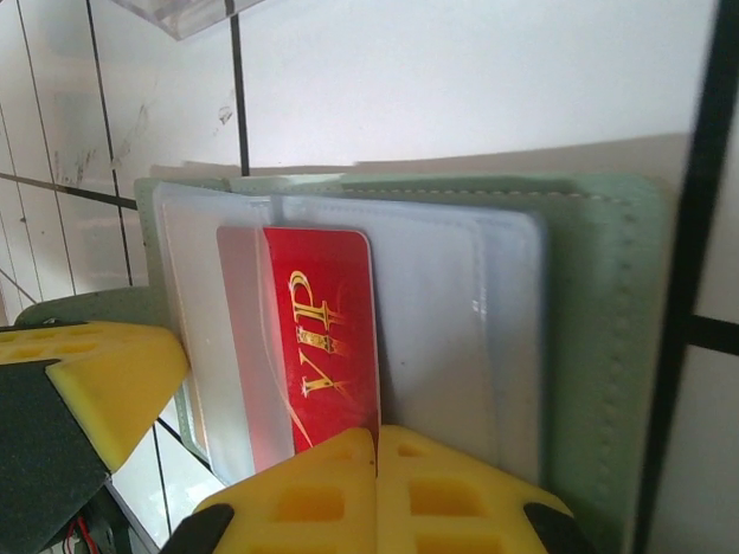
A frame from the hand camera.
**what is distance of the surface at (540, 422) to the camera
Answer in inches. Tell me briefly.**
Roughly 2.7 in.

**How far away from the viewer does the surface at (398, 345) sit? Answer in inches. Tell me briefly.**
3.3 in or so.

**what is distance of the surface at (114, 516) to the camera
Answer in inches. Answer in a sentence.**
It's 12.2 in away.

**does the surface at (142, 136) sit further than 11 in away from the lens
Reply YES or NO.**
NO

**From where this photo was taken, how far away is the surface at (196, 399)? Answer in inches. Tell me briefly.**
Depth: 6.4 in.

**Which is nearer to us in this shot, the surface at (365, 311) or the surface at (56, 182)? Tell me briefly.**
The surface at (365, 311), I think.

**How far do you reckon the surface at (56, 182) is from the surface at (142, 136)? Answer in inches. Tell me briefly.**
Around 5.2 in.

